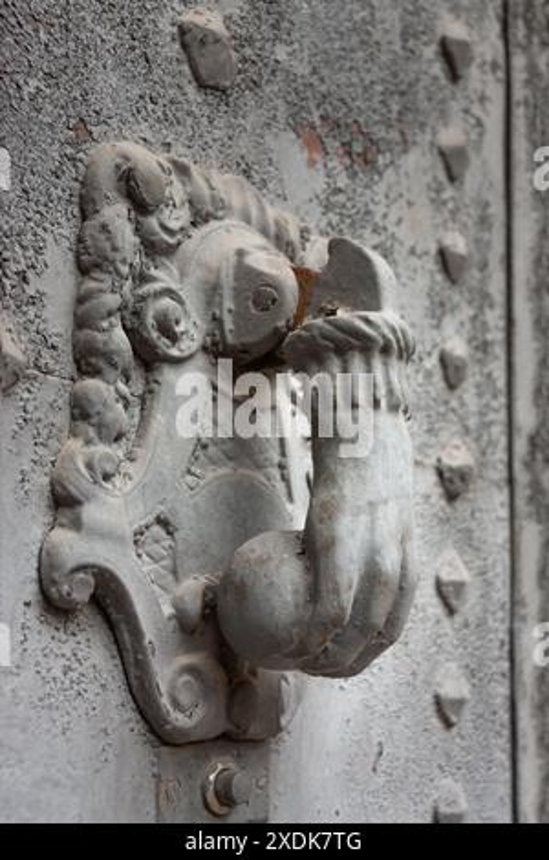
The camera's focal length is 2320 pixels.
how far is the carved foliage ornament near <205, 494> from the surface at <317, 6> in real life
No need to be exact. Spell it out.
One hundred eighty-three millimetres
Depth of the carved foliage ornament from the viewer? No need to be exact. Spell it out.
Six hundred ninety-seven millimetres
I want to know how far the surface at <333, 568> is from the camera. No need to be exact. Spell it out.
Six hundred fifty-six millimetres
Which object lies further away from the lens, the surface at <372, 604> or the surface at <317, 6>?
The surface at <317, 6>
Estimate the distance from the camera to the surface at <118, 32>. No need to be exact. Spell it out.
Six hundred ninety-one millimetres
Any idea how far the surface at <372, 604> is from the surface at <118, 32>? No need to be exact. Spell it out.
One hundred eighty-seven millimetres
